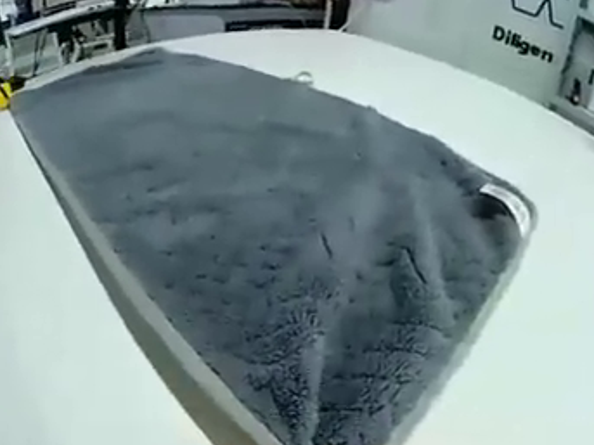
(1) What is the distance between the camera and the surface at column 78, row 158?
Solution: 28.6 cm
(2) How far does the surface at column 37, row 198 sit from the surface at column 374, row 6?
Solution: 286.9 cm
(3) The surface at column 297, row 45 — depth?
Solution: 80.9 cm
